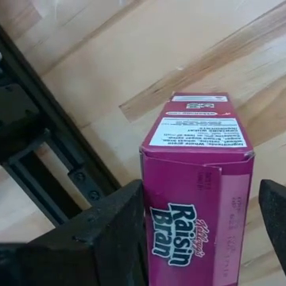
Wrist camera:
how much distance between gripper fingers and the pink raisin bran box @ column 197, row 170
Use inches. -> 0.9 inches
